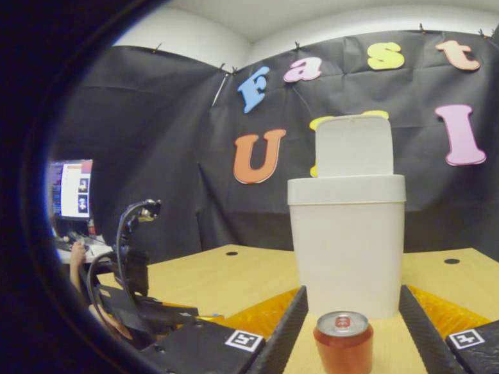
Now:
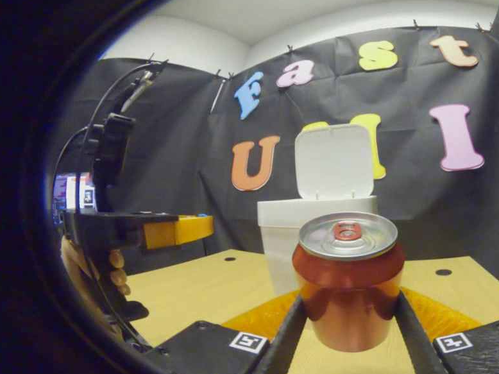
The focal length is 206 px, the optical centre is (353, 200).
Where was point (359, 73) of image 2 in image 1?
[367, 72]
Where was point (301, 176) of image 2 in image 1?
[321, 164]
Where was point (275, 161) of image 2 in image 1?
[281, 155]
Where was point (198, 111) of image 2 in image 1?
[199, 104]
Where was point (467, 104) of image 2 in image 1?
[470, 104]
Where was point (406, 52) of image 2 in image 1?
[412, 54]
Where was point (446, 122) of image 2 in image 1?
[450, 120]
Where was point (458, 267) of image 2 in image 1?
[465, 257]
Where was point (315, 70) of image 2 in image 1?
[323, 67]
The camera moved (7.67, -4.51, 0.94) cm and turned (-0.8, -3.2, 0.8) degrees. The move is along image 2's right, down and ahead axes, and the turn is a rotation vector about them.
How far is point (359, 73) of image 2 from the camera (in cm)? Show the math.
In image 1: (367, 72)
Lens distortion: too large to triangulate
Estimated depth ~ 80.4 cm
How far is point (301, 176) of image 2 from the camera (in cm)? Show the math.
In image 1: (321, 164)
Lens distortion: too large to triangulate
Estimated depth ~ 51.2 cm
